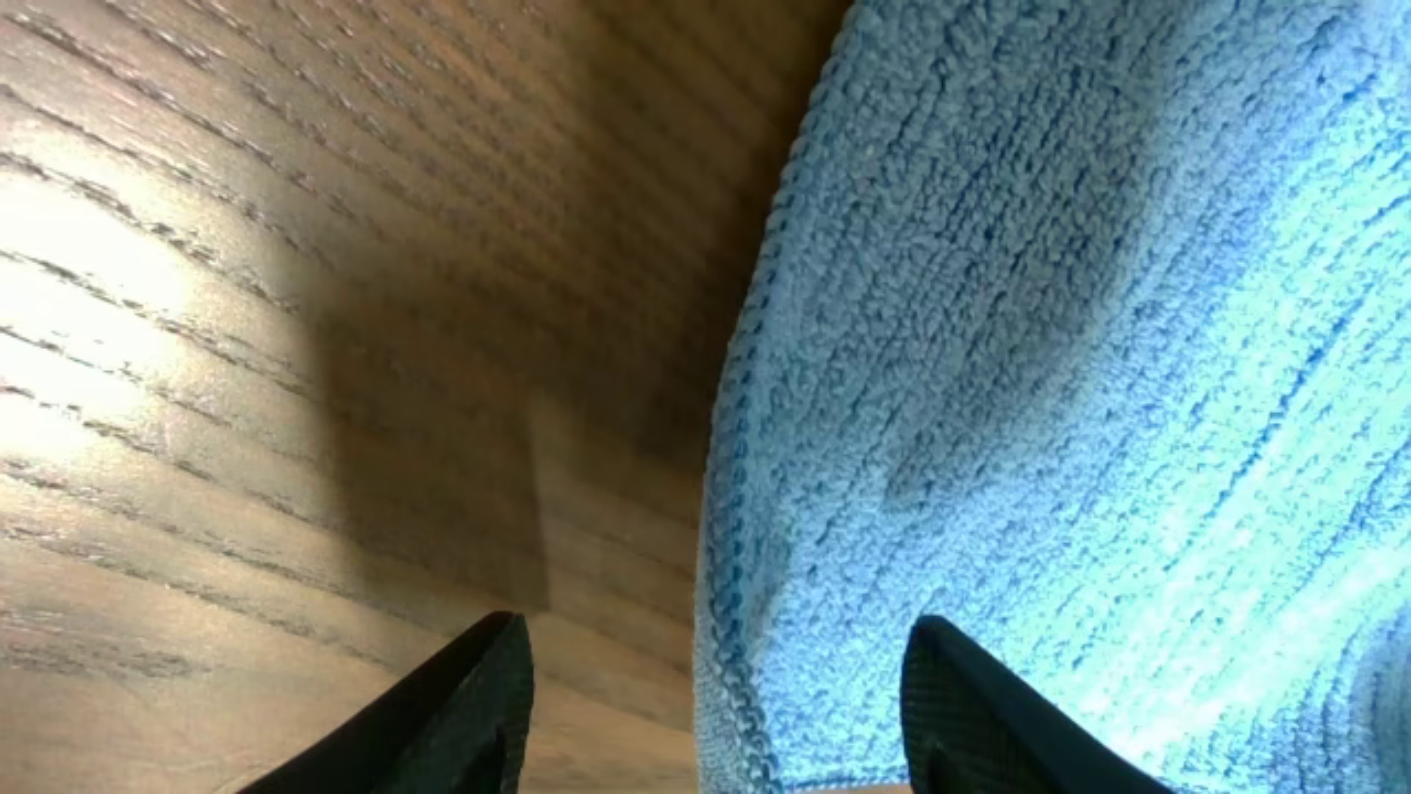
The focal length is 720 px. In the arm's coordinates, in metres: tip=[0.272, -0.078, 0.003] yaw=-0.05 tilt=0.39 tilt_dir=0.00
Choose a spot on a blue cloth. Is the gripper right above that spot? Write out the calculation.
Blue cloth: at (1061, 448)
Where the gripper would land: (685, 619)
Gap right in the image ≈ 0.066 m
Gap up in the image ≈ 0.013 m
Image right, in the arm's axes = (cos(yaw), sin(yaw)) = (cos(-0.05), sin(-0.05)) = (0.999, -0.050)
Image up, in the arm's axes = (-sin(yaw), cos(yaw)) = (0.050, 0.999)
Move = gap right × image right + gap up × image up = 0.066 × (0.999, -0.050) + 0.013 × (0.050, 0.999) = (0.067, 0.010) m
Target = tip + move = (0.272, -0.078) + (0.067, 0.010) = (0.339, -0.068) m
Length of the move = √(0.067² + 0.010²) = 0.068 m
Lined up (within 0.02 m)? 0.068 ≥ 0.02, so no
